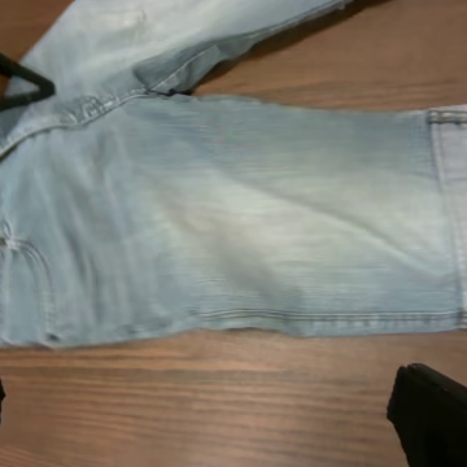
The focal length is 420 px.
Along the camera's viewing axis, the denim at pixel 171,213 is 41.1 cm out.
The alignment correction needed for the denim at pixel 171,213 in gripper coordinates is 2.5 cm left and 8.3 cm down.
